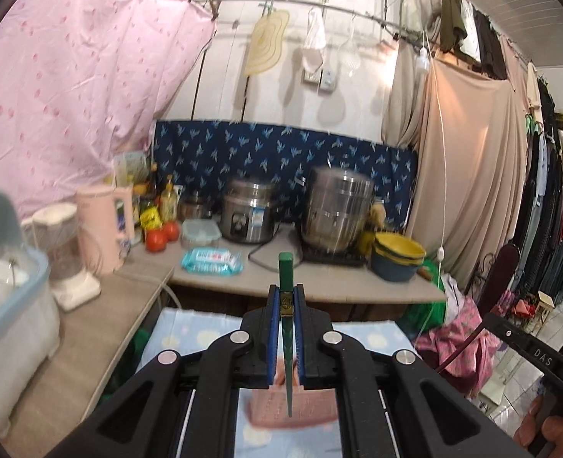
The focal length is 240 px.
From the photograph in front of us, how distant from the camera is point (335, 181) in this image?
2.797ft

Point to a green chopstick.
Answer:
[286,272]

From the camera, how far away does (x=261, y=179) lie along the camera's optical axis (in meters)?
1.019

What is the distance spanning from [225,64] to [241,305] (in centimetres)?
123.0

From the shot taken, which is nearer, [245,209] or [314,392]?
[314,392]

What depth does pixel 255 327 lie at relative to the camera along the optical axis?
8.5 cm

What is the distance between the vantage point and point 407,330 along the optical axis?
3.187 ft

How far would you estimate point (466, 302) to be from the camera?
0.932 meters

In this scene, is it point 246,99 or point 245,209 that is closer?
point 245,209

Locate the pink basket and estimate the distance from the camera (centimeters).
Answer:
(313, 407), 29.7 centimeters

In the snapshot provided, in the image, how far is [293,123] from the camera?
119.9cm

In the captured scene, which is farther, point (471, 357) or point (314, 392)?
point (471, 357)

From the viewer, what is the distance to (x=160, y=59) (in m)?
0.763

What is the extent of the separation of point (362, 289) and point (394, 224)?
0.535m

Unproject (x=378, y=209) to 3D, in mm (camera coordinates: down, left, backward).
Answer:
(-91, -443, -1020)

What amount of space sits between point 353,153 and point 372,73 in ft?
1.825

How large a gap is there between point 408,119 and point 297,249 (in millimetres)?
948

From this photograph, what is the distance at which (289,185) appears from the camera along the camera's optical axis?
121.1cm

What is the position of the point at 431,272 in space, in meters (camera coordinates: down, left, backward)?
(0.218, -0.745, -0.995)
